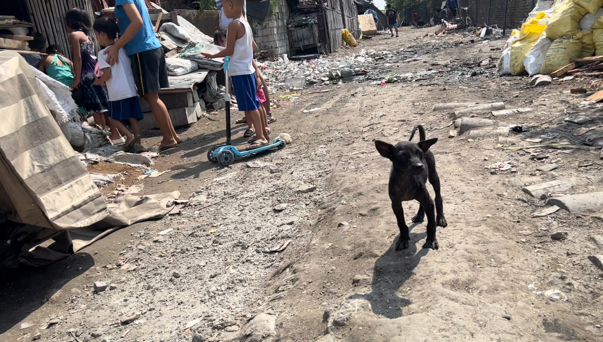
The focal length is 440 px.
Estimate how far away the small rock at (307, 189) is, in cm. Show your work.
Endpoints: (295, 189), (316, 188)
True size ≈ 21.0 cm
Size in pixels = √((316 − 295)² + (189 − 188)²) = 21 px
Distance = focal length × true size ÷ size in pixels = 440 × 21.0 ÷ 21 = 440.0 cm
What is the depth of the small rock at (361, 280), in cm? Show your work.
Endpoints: (351, 280), (371, 278)
True size ≈ 11.6 cm
Size in pixels = √((371 − 351)² + (280 − 278)²) = 20 px
Distance = focal length × true size ÷ size in pixels = 440 × 11.6 ÷ 20 = 255.2 cm
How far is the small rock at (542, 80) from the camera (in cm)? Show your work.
Endpoints: (529, 83), (552, 79)
True size ≈ 38.3 cm
Size in pixels = √((552 − 529)² + (83 − 79)²) = 23 px
Distance = focal length × true size ÷ size in pixels = 440 × 38.3 ÷ 23 = 732.7 cm
